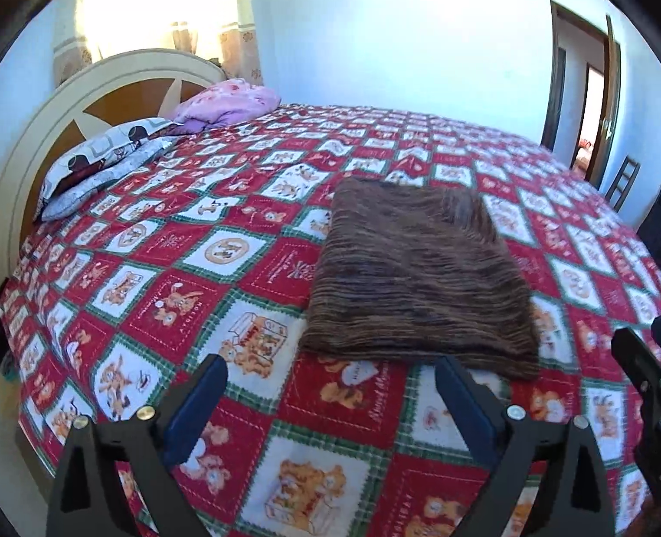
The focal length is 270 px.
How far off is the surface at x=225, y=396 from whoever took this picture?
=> 0.155 meters.
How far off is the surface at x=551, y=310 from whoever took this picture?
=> 0.193 meters.
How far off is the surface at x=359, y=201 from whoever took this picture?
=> 0.271 meters.
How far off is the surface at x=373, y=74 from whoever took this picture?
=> 1.682 meters.
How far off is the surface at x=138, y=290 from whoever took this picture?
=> 0.218 meters.
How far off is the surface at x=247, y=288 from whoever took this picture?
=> 0.228 meters.
